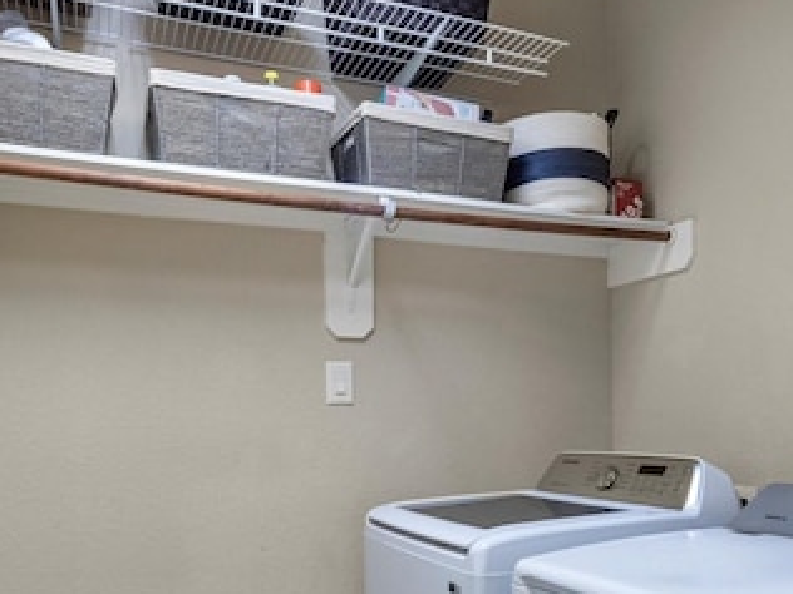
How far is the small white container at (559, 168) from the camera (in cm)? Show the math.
Edge pixels: (507, 162), (611, 162)
True size ~ 26.9 cm
Size in the image = 611 - 507 = 104 px
Focal length ~ 760 px
Depth = focal length * true size / size in the image = 760 * 26.9 / 104 = 196.6 cm
